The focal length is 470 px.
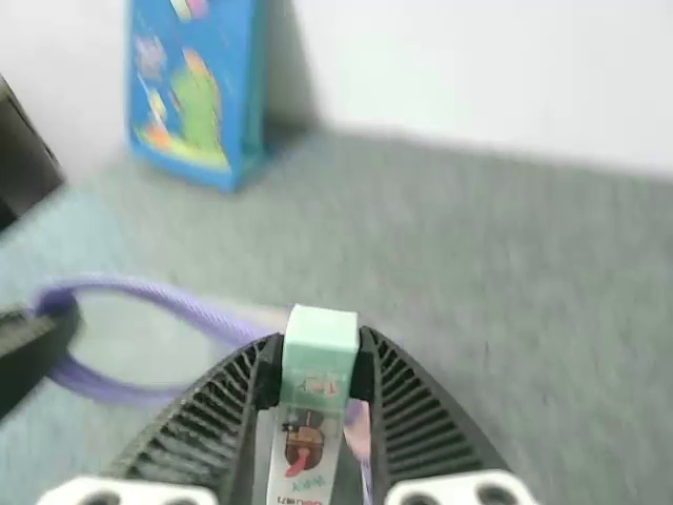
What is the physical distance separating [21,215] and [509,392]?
1.478 m

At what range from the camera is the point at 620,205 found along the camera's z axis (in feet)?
1.347

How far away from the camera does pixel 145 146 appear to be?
1.956ft

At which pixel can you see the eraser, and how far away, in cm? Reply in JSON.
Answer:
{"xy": [317, 362], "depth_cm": 12.0}

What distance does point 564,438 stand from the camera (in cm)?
28.8

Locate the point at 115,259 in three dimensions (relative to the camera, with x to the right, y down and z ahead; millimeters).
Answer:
(-244, 6, 500)

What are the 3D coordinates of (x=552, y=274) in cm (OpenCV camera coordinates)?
(16.2, 1.6, 37.5)

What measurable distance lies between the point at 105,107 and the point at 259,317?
68.2 centimetres

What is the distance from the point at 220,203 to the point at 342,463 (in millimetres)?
327

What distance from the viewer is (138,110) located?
591 mm

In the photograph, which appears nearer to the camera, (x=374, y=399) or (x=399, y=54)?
(x=374, y=399)

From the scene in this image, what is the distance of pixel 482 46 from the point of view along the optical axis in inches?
17.11

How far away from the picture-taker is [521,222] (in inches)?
16.52

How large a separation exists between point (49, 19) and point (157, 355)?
0.682 meters

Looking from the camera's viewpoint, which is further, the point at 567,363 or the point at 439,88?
the point at 439,88

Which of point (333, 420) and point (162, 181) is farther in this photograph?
point (162, 181)

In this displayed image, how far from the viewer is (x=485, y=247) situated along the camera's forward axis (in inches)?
16.04

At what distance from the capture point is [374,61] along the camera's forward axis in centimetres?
50.3
